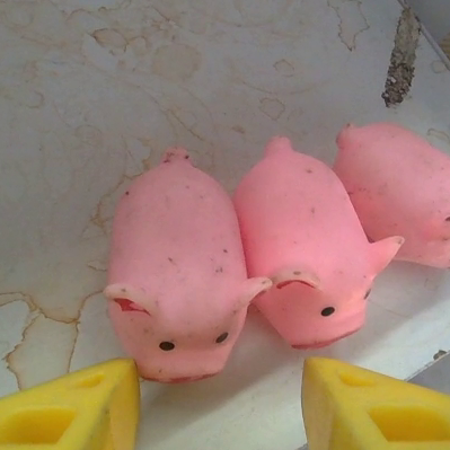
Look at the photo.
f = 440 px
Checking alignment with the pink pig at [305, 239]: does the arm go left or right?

right

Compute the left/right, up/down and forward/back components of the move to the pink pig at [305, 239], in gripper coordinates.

right by 18 mm, up by 25 mm and forward by 15 mm

